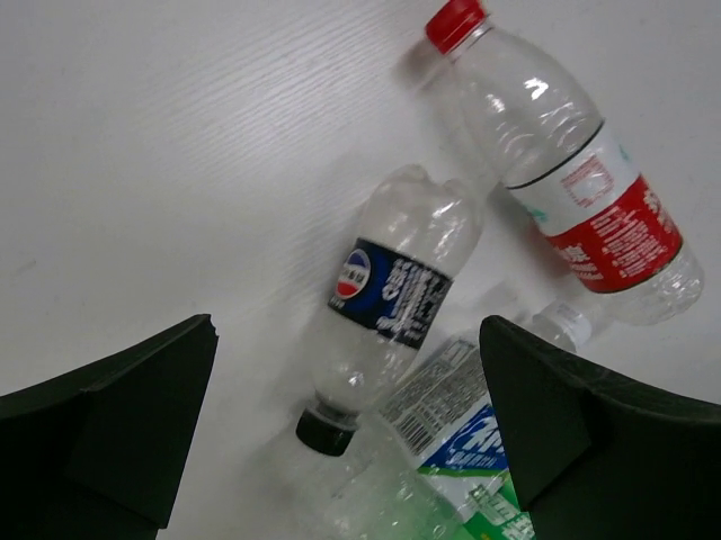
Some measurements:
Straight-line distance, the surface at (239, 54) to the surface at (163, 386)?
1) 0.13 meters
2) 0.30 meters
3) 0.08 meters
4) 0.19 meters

4) 0.19 meters

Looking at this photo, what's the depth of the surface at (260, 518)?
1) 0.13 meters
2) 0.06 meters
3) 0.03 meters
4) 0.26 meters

4) 0.26 meters

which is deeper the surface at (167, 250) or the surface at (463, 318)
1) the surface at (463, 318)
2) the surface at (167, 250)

1) the surface at (463, 318)

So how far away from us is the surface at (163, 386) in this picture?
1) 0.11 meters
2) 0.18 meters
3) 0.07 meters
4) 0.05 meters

1) 0.11 meters

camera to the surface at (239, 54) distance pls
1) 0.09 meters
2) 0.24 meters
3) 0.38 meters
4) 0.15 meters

2) 0.24 meters

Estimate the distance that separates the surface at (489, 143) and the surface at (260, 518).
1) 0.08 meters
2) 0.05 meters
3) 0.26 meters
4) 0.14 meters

3) 0.26 meters

